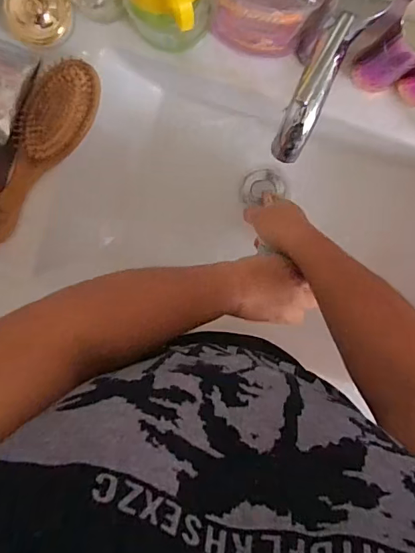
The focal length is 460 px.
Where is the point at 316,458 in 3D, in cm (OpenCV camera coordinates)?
(5.3, 8.5, 23.3)

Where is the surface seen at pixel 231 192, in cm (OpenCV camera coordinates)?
(3.6, -12.6, 65.5)

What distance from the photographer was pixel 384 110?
0.508 meters

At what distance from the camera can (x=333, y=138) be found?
0.577m

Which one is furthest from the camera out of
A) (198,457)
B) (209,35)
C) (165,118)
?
(165,118)

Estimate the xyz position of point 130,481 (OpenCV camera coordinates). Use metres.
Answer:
(-0.031, 0.082, 0.204)

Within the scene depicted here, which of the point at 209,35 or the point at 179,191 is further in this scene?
the point at 179,191

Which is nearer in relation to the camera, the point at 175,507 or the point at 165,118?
the point at 175,507

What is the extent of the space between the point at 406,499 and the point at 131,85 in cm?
49.6

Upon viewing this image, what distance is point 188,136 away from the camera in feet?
1.986

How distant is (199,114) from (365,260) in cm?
30.1

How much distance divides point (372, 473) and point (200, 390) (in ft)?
0.303

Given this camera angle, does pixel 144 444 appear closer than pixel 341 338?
Yes

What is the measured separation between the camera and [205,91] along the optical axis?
0.574 meters

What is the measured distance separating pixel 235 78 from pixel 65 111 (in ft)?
0.618

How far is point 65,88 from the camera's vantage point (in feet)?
1.535

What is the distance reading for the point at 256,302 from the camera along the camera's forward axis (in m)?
0.497

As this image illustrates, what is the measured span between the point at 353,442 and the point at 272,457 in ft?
0.132

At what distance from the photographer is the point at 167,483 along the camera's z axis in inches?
8.31

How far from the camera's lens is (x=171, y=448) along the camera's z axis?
8.79 inches

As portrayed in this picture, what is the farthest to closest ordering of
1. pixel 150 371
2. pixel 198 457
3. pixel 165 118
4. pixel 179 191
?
pixel 179 191 > pixel 165 118 > pixel 150 371 > pixel 198 457

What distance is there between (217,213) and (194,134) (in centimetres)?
12.3

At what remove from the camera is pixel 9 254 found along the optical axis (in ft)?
1.720
